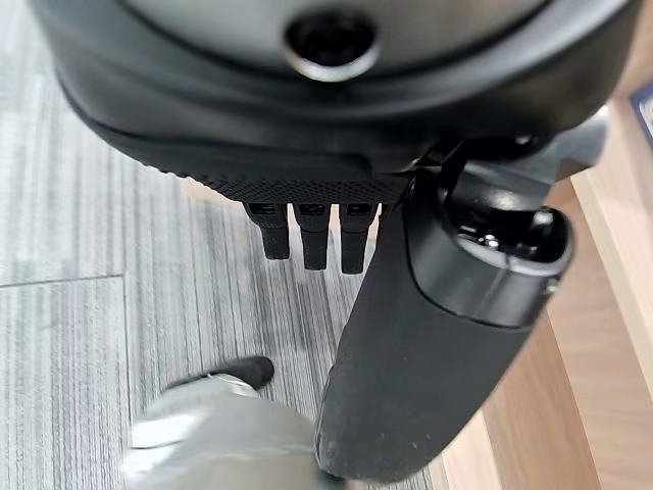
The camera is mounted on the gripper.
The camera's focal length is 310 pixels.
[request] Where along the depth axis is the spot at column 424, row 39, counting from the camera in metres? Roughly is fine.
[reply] 0.04
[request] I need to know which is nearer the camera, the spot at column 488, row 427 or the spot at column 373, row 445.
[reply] spot at column 373, row 445
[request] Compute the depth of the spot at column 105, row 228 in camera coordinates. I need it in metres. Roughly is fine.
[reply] 0.58
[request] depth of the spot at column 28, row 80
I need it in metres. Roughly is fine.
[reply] 0.62
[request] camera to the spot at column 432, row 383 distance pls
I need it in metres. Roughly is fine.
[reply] 0.07
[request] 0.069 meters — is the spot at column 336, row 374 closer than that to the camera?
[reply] No
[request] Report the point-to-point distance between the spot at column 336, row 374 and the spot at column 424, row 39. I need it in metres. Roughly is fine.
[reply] 0.08
